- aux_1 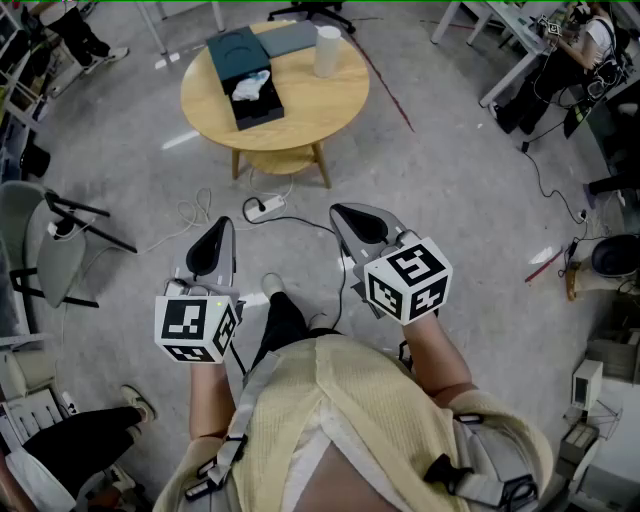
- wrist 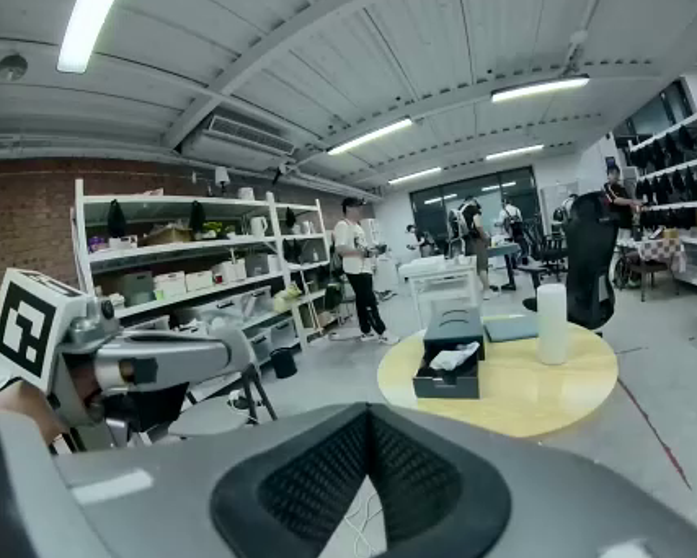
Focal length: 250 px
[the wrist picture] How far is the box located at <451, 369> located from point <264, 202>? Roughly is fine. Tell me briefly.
2.9 m
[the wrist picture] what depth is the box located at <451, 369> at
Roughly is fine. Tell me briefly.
0.5 m, roughly.
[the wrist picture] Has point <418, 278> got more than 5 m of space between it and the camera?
no
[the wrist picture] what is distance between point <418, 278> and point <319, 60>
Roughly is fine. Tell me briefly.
Roughly 2.3 m.
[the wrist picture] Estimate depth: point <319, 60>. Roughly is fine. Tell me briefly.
About 1.9 m from the camera.
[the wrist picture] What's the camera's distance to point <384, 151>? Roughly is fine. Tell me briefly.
It's about 4.5 m away.
